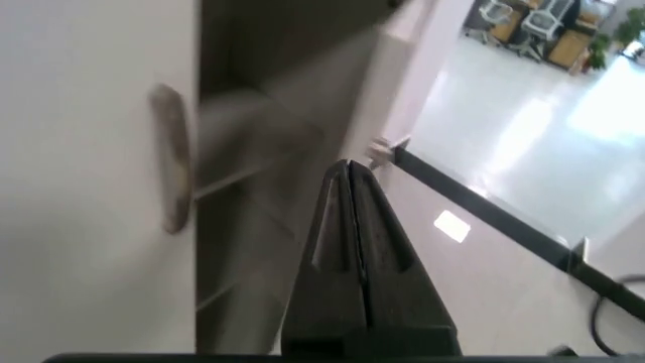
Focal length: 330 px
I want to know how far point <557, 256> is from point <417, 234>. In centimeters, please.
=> ~65.2 cm
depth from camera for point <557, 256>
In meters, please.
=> Roughly 1.382 m.
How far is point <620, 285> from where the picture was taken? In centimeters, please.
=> It's 116.2 cm away.
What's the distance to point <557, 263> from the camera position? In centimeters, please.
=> It's about 136.2 cm away.
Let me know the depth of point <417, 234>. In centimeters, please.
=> Somewhere near 128.1 cm.
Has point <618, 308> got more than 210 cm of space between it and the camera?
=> no
